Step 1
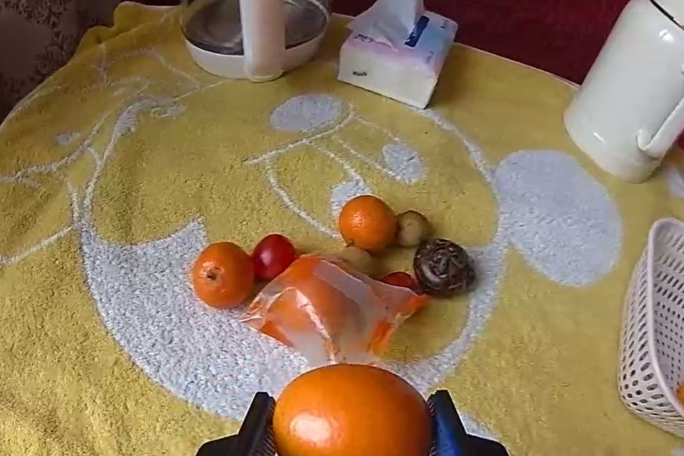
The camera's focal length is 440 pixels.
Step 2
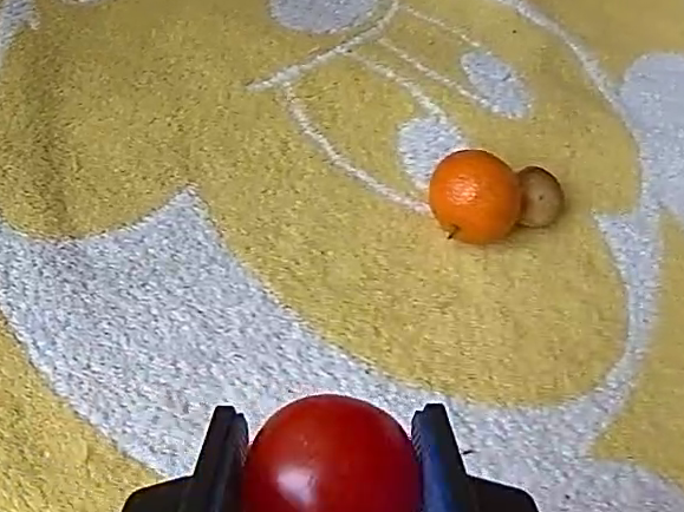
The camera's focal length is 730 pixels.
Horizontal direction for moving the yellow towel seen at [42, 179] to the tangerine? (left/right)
Right.

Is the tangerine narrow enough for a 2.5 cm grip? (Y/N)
N.

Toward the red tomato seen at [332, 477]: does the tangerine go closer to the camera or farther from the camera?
Closer.

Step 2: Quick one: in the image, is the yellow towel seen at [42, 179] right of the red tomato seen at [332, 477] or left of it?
Left.

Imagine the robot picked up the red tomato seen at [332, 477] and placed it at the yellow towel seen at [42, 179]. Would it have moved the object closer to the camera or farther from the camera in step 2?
Farther.

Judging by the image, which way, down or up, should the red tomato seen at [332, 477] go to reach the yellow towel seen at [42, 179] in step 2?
Up.

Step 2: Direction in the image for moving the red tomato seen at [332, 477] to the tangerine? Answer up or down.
Up.

